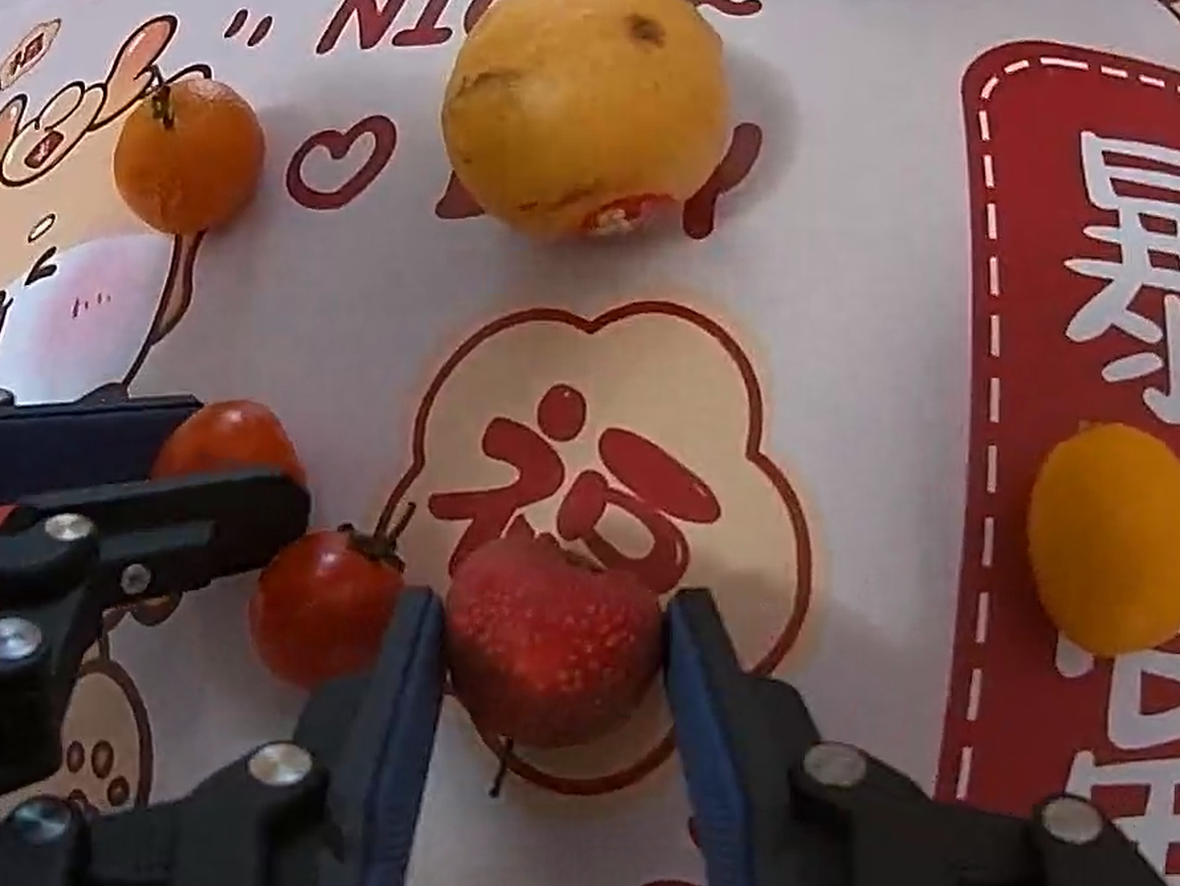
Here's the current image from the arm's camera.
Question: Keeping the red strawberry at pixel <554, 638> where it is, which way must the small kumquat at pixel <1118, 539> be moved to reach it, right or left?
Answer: left

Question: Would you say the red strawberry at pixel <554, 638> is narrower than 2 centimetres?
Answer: no

